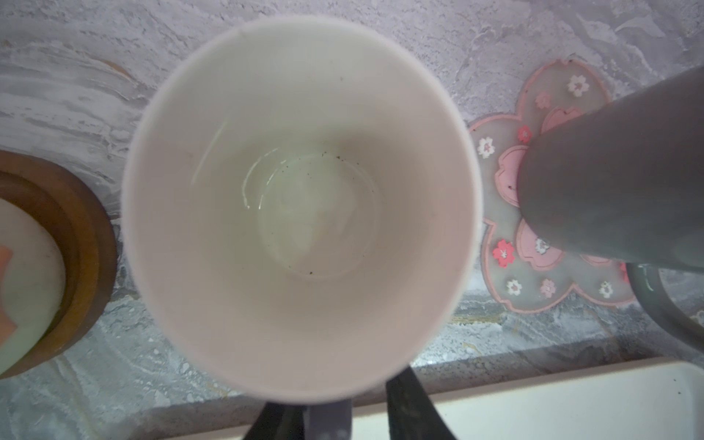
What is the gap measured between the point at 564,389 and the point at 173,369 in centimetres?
24.1

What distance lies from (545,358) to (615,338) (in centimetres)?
5.2

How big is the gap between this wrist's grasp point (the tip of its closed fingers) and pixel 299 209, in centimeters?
7.2

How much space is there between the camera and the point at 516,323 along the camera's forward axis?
160 mm

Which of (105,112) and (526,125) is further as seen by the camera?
(526,125)

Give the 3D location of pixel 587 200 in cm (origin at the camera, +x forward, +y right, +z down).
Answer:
(12.4, 12.0, -0.7)

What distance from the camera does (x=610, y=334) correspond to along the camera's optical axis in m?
0.166

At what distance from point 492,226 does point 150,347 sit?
215 millimetres

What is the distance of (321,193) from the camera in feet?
0.445

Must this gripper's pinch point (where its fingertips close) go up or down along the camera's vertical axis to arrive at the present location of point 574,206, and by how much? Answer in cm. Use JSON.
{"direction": "up", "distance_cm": 5.6}

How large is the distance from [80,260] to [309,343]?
0.137m

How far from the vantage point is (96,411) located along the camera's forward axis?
0.452 feet

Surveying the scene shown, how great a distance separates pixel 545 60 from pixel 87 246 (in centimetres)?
28.9

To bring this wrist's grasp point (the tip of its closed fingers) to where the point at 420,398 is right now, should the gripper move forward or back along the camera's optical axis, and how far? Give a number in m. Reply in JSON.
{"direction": "back", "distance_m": 0.027}

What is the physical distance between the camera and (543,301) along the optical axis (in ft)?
0.527

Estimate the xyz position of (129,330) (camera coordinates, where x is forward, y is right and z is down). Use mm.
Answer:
(139, -124, 61)

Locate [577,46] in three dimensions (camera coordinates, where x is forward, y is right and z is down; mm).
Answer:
(165, 153, -106)

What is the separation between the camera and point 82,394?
0.450 ft

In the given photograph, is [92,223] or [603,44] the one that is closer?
[92,223]

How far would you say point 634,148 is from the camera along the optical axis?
0.331 ft

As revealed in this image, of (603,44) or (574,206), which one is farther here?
(603,44)

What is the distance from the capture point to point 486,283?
0.518 ft

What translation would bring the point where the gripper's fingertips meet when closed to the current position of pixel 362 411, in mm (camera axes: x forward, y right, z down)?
(51, 8, 56)

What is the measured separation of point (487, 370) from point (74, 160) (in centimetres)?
27.0

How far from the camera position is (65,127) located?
0.137m
